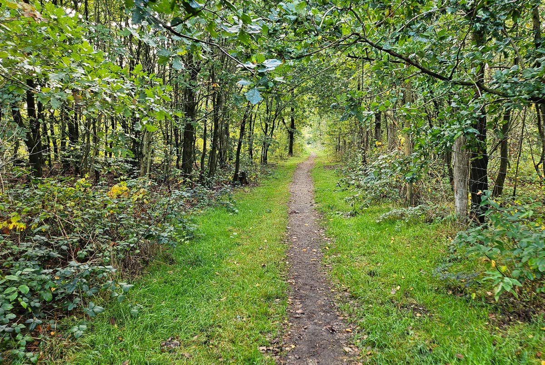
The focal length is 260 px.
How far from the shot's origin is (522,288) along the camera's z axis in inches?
134

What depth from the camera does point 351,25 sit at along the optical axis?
319 cm

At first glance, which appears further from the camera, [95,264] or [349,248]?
[349,248]

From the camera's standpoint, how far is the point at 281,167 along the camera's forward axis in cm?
2350

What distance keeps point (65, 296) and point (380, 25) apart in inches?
220

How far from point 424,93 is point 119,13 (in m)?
11.5

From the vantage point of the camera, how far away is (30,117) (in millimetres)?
6840

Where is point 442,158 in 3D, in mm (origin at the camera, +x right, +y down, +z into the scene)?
(4718, -657, 7207)

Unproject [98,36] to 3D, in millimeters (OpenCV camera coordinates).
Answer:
(-4420, -3733, 6594)

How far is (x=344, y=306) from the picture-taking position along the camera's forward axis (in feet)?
13.4

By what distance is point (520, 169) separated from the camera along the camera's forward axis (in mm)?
6645

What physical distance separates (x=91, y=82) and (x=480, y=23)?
4632mm

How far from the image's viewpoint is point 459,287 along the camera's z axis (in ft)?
12.7

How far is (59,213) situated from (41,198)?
0.41 m

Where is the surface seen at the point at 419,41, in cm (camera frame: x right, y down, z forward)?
(186, -179, 328)

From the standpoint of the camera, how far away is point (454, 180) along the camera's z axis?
5656 millimetres

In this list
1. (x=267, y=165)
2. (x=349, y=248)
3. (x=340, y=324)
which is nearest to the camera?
(x=340, y=324)

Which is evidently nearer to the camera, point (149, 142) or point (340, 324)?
point (340, 324)

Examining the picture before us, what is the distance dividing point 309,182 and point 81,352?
1404 centimetres

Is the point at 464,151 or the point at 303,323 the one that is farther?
the point at 464,151

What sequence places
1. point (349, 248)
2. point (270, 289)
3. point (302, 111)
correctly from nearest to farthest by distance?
point (270, 289)
point (349, 248)
point (302, 111)

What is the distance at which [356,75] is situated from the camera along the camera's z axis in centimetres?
1068

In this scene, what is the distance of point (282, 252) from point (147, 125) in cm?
424
